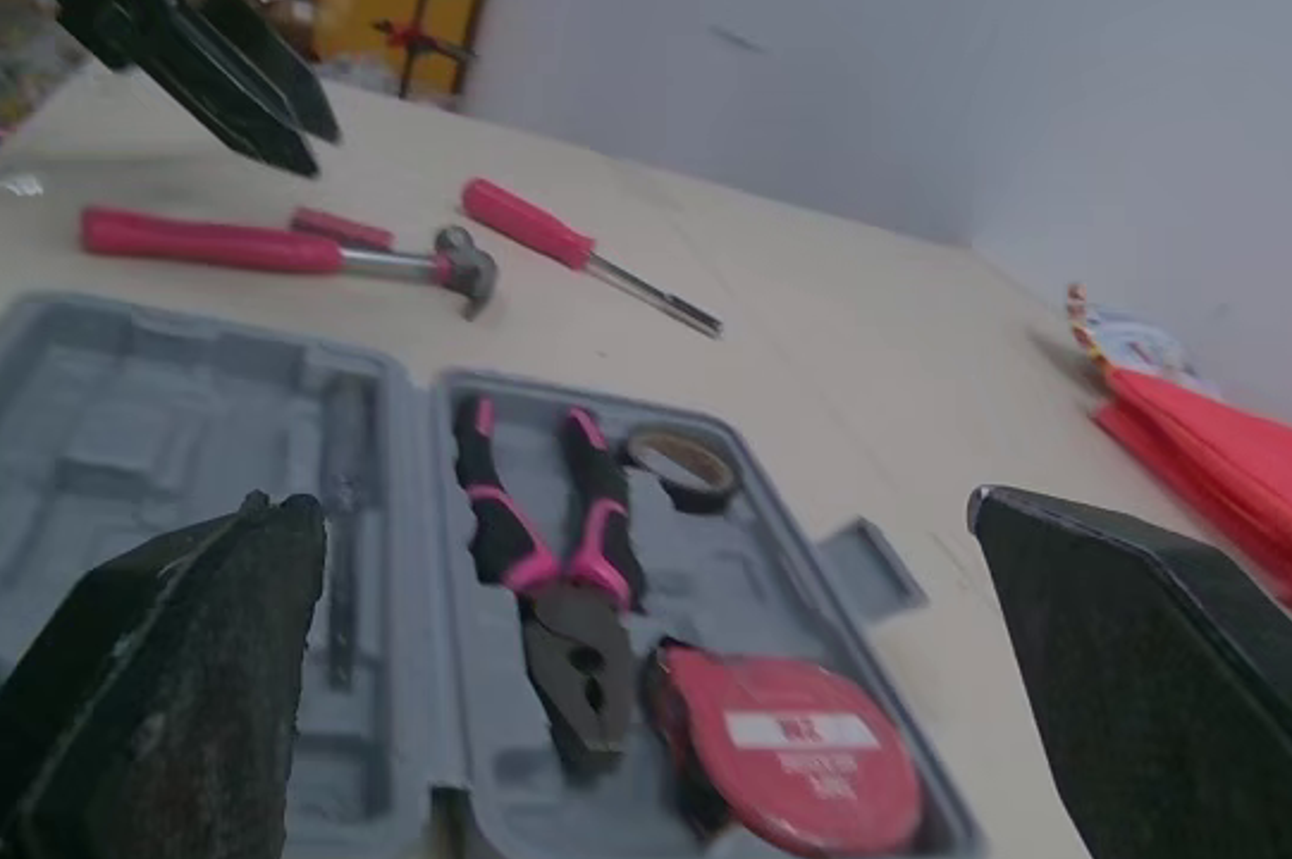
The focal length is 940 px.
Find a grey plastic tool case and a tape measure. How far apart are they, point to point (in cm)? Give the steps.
Grey plastic tool case: pixel (103, 423), depth: about 27.2 cm
Tape measure: pixel (784, 750), depth: about 23.2 cm
Difference in the image plane: about 20.6 cm
Depth difference = 27.2 - 23.2 = 4.0 cm
Distance = sqrt(difference in the image plane^2 + depth difference^2) = sqrt(20.6^2 + 4.0^2) = 21.0 cm
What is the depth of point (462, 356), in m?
0.409
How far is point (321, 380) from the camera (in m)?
0.318
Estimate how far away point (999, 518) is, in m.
0.096
